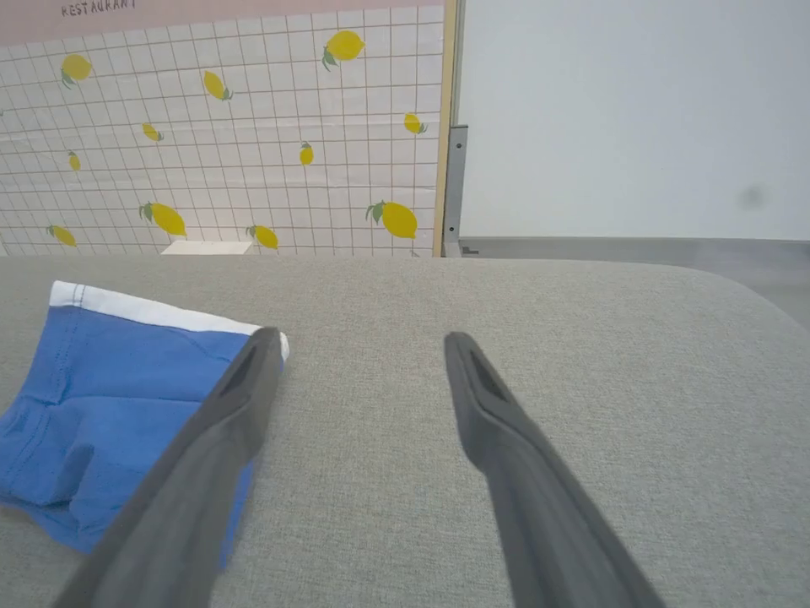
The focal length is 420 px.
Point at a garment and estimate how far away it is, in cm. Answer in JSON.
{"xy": [132, 357], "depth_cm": 27.8}
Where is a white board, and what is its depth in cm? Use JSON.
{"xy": [672, 119], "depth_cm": 91.3}
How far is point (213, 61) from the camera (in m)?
0.843
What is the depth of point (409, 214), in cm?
96.1
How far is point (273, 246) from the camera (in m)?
1.065
